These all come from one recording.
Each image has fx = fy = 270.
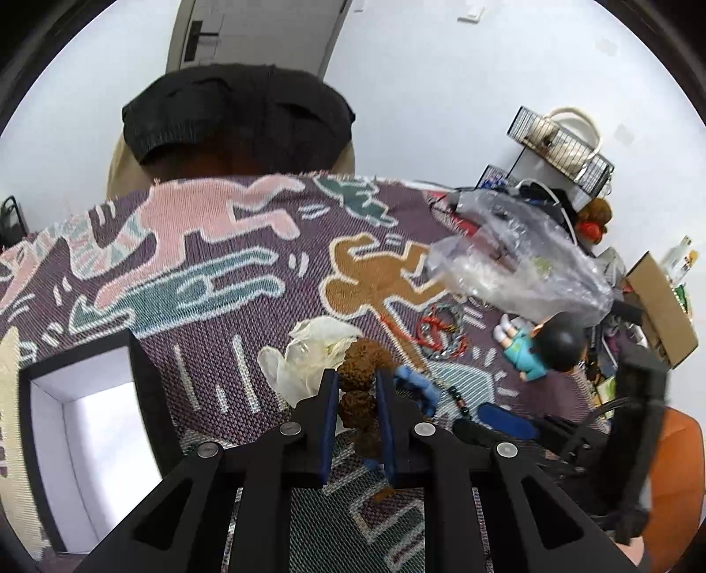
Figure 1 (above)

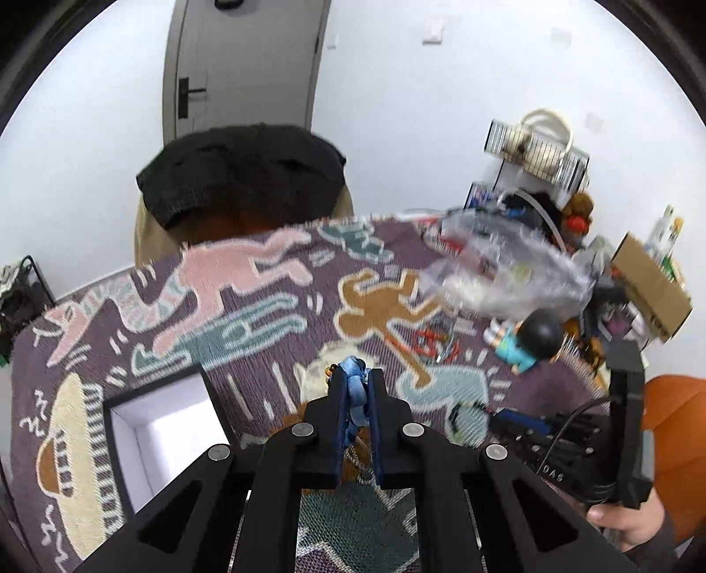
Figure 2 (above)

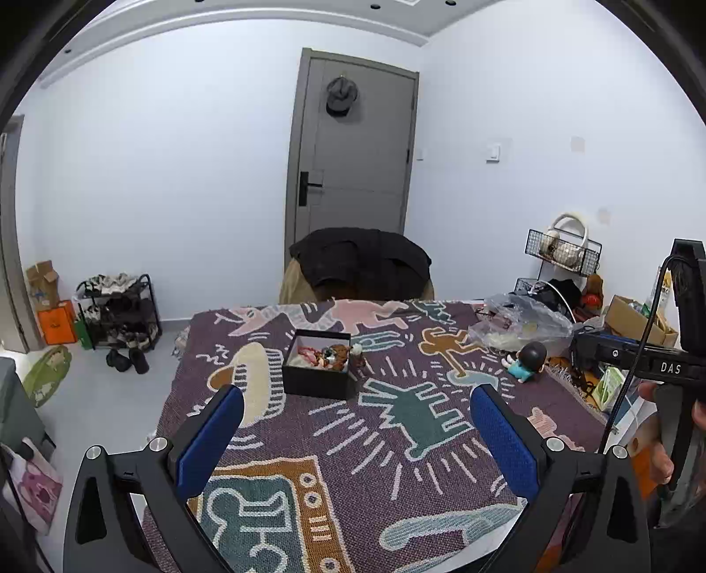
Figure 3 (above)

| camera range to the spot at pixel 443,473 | 11.9 inches |
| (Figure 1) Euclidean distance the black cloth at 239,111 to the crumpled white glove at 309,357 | 18.8 inches |
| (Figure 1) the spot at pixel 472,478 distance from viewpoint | 2.5 inches |
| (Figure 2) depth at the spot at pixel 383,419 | 3.3 inches |
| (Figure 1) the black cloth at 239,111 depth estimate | 14.7 inches |
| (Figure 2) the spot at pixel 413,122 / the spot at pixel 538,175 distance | 22.7 inches |
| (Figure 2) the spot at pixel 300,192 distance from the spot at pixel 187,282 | 12.7 inches |
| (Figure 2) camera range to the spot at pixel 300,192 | 21.3 inches |
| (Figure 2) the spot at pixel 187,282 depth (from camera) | 12.7 inches |
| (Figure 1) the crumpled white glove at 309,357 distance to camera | 7.2 inches |
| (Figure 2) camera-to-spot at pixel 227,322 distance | 11.7 inches |
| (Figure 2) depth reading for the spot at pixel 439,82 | 27.3 inches |
